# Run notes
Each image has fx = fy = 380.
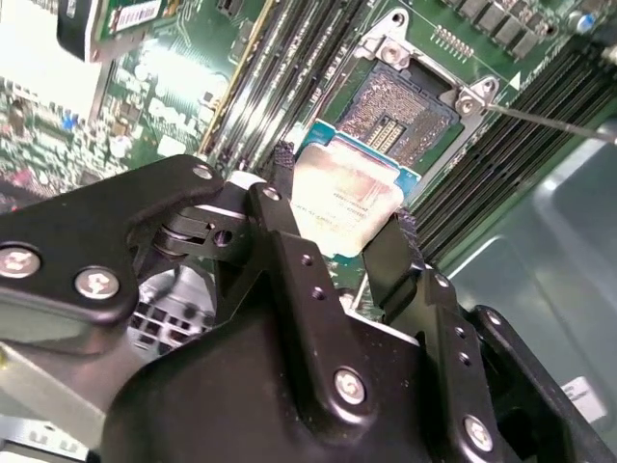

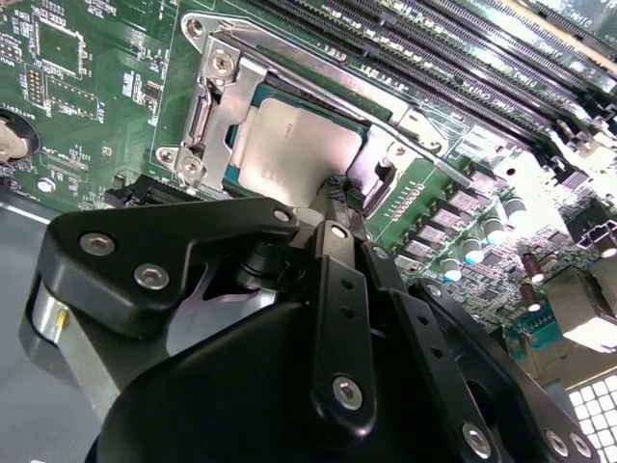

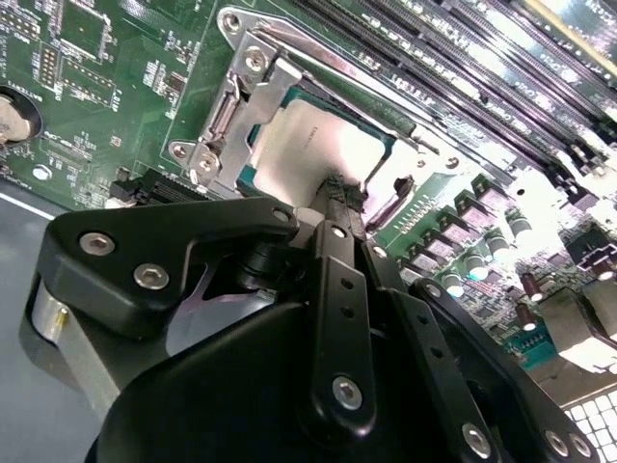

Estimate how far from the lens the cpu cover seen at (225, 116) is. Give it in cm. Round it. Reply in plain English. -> The depth is 14 cm.
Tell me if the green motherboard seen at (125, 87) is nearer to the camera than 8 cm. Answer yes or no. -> No
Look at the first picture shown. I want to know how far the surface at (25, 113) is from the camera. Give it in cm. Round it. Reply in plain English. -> Close to 20 cm.
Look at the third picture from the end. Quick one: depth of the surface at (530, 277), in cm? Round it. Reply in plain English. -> The depth is 19 cm.
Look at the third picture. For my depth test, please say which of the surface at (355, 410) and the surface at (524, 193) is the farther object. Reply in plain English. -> Farther: the surface at (524, 193)
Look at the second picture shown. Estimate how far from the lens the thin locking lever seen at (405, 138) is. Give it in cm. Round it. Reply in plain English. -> Estimated at 14 cm.
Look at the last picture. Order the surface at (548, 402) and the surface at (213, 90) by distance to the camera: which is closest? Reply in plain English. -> Going with the surface at (548, 402).
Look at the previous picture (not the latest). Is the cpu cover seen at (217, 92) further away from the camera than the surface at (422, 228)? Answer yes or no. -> No
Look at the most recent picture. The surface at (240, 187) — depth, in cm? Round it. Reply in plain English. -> That's 16 cm.
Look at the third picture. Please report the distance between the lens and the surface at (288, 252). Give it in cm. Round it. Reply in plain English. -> Estimated at 11 cm.
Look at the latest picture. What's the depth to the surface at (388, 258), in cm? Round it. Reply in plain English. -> 13 cm, roughly.
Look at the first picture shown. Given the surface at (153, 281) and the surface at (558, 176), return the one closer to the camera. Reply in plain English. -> The surface at (558, 176), I think.
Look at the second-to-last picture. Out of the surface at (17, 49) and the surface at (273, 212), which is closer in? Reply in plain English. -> The surface at (273, 212) is closer.
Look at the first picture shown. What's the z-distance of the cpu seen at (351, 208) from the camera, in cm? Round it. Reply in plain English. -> Roughly 15 cm from the viewpoint.
